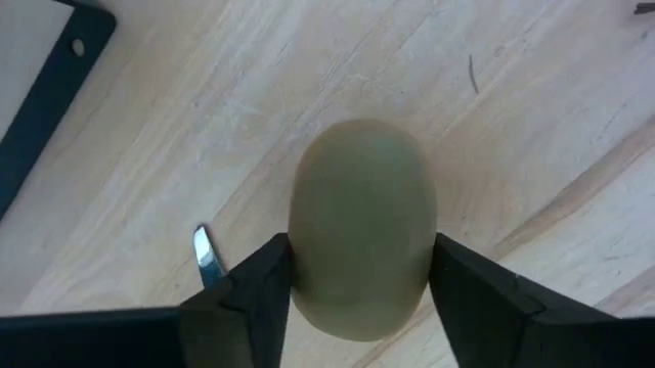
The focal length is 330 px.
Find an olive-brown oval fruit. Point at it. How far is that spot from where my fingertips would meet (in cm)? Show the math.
Where the fingertips would meet: pixel (360, 245), depth ≈ 11.0 cm
Olive-brown oval fruit: pixel (362, 218), depth ≈ 9.2 cm
Ahead = object depth - fingertip depth = 9.2 - 11.0 = -1.8 cm
Right of the fingertips ≈ -0.1 cm
Down from the fingertips ≈ -1.0 cm
Total distance = √(ahead² + right² + down²) = √((-1.8)² + (-0.1)² + (-1.0)²) = 2.1 cm
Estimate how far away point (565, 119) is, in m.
0.119
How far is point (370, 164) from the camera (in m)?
0.093
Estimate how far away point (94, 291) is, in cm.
16.5
